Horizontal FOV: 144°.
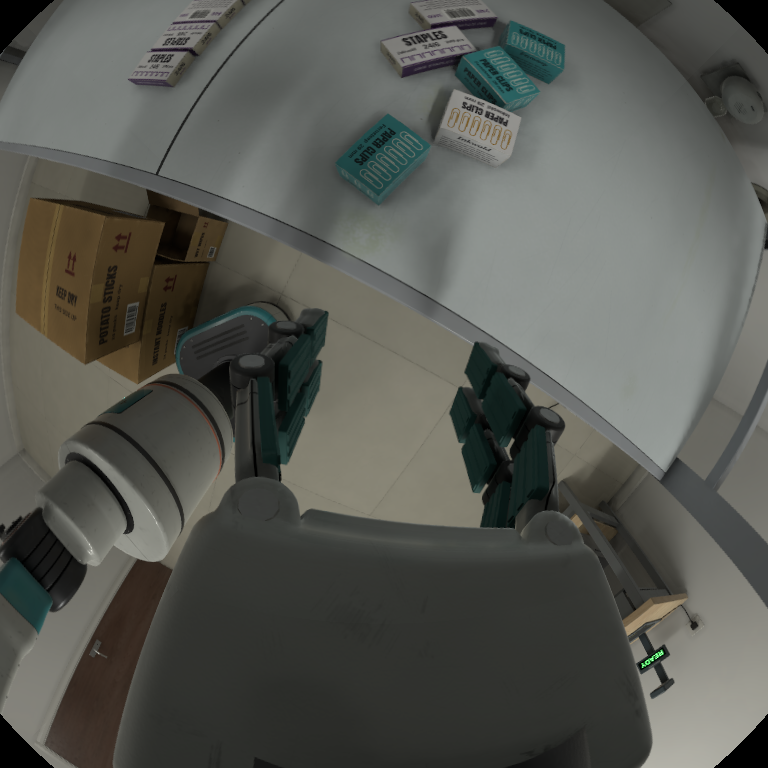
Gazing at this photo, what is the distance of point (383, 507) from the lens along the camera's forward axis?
4.750ft

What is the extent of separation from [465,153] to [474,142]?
0.077 ft

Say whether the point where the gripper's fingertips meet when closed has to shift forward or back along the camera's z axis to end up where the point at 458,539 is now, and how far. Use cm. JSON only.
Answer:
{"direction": "back", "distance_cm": 9.5}

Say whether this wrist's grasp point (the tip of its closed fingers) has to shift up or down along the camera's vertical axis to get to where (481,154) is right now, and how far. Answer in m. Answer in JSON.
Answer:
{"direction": "up", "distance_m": 0.165}

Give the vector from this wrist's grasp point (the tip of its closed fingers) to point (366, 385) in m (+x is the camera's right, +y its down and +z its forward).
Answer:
(-0.075, 0.007, 1.062)

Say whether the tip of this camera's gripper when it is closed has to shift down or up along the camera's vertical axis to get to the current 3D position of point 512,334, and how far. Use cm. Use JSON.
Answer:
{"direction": "up", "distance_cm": 3.9}

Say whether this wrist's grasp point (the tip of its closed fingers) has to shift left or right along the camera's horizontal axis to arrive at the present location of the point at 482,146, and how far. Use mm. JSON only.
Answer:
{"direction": "right", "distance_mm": 63}

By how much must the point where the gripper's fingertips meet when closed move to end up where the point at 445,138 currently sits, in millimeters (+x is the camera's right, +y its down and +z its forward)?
(38, -172, 15)

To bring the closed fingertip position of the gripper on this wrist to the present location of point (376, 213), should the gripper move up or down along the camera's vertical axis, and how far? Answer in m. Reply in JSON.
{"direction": "up", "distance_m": 0.122}

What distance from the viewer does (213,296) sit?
1.063 m

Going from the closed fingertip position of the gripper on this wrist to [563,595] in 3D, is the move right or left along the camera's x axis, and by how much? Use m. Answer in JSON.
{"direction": "right", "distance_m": 0.027}

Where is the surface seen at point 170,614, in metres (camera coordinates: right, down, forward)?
(-0.029, 0.032, 0.026)

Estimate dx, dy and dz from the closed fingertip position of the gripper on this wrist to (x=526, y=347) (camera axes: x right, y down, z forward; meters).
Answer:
(0.115, -0.029, 0.087)

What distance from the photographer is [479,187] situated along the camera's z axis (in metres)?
0.190

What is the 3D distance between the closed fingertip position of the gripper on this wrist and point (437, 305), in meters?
0.101

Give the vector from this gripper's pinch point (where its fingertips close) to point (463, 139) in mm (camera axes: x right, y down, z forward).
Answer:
(49, -166, 8)

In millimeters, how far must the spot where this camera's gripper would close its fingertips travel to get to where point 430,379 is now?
1073

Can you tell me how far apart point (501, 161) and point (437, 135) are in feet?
0.164

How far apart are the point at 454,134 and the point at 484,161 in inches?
1.53

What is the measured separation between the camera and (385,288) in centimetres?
21.9
